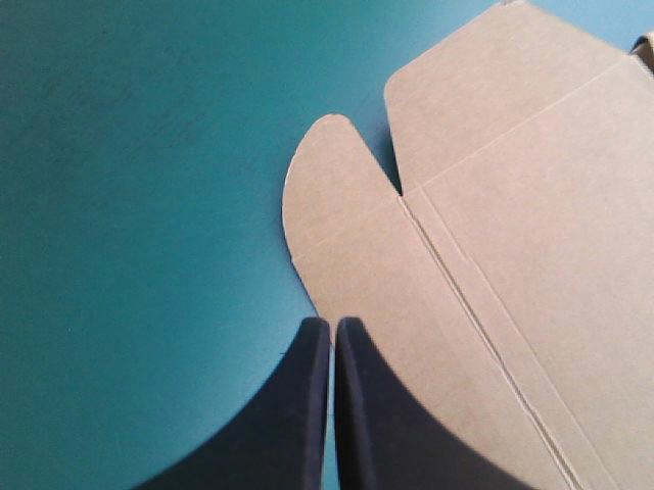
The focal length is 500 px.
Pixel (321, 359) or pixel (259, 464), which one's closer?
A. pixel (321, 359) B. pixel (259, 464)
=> B
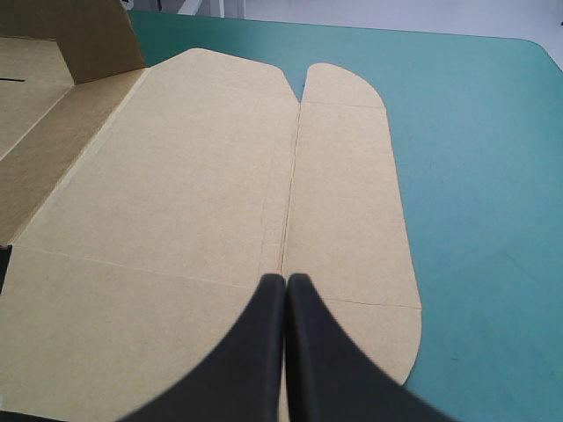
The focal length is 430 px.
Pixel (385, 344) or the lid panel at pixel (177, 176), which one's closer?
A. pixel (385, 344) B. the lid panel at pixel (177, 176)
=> A
